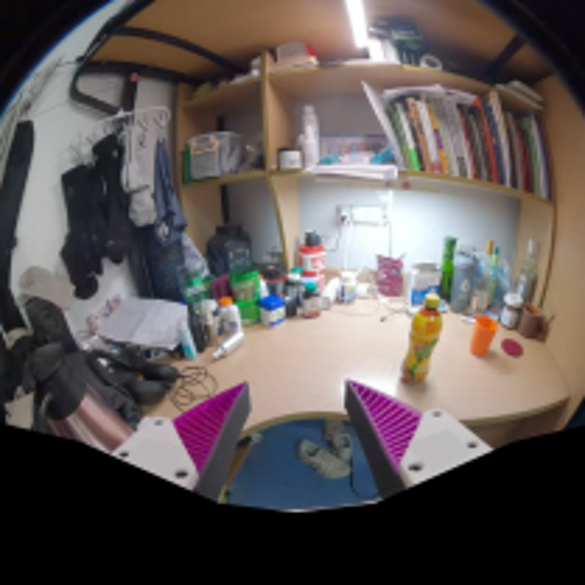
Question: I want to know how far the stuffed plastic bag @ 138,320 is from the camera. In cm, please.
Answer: 62.2 cm

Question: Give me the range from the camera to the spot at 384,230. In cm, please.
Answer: 99.0 cm

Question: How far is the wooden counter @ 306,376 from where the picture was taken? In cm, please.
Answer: 55.4 cm

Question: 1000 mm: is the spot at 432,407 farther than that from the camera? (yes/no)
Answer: No

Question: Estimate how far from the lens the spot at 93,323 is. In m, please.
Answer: 0.577 m

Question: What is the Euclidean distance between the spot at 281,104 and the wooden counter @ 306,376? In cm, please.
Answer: 86.8 cm

